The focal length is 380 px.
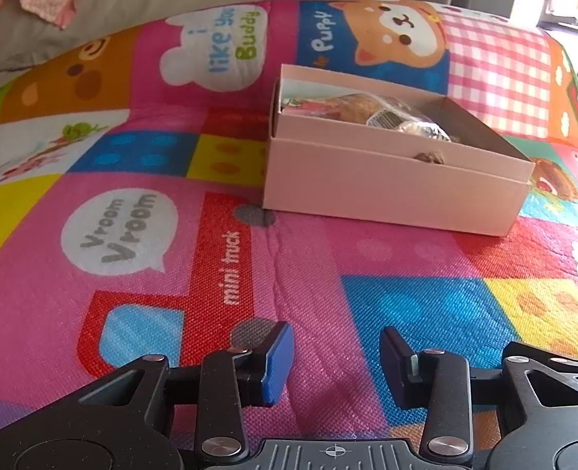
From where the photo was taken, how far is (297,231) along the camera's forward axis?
0.238m

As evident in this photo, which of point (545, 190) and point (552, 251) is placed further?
point (545, 190)

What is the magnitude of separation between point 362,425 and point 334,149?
0.525 ft

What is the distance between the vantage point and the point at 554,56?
1.491ft

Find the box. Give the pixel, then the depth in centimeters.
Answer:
[384,181], 24.4 centimeters

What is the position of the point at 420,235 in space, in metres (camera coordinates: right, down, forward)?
(0.092, 0.000, 0.258)

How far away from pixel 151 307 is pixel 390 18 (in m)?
0.460

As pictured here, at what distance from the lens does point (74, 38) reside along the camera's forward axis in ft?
2.910

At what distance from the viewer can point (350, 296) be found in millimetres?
196

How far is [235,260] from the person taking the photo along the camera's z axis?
0.668ft

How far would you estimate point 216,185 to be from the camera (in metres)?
0.270

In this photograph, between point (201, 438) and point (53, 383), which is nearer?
point (201, 438)

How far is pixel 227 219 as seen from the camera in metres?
0.235

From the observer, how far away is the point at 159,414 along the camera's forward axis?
0.076 meters

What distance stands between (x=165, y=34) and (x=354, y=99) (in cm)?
26.8

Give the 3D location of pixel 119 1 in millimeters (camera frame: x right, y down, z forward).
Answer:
(-500, -653, 863)

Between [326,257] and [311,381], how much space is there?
0.087m

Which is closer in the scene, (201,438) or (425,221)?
(201,438)
